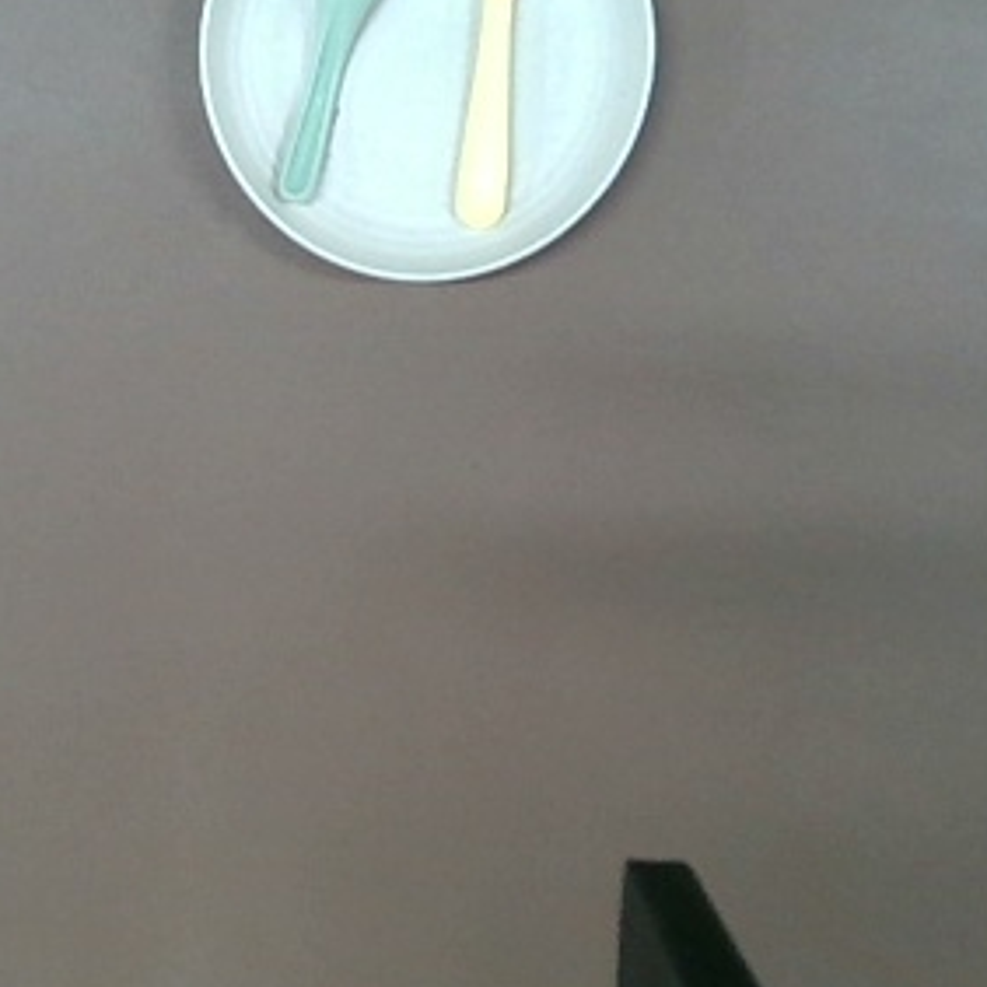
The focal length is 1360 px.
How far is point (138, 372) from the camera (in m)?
0.64
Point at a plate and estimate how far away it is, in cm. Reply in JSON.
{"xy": [379, 218], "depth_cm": 62.6}
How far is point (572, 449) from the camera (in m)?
0.64
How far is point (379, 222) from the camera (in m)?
0.63
